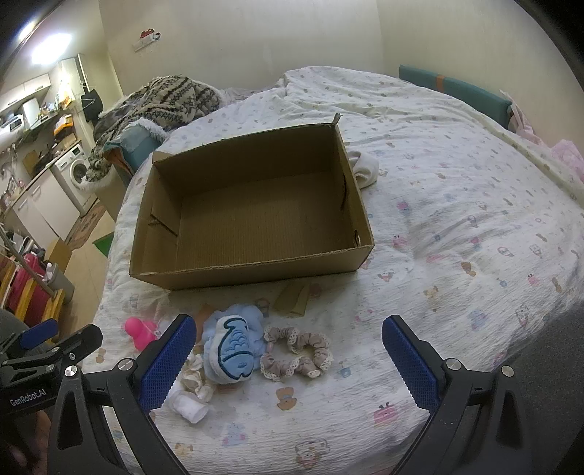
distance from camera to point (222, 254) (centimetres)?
I'd estimate 32.8 cm.
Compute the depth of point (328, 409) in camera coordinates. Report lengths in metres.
It's roughly 0.166 m from the lens.
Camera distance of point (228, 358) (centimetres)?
The depth is 18.0 cm.
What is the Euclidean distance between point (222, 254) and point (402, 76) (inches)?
Roughly 63.7 in.
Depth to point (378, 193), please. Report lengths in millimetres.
Estimated at 375 mm.
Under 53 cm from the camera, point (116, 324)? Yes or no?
Yes
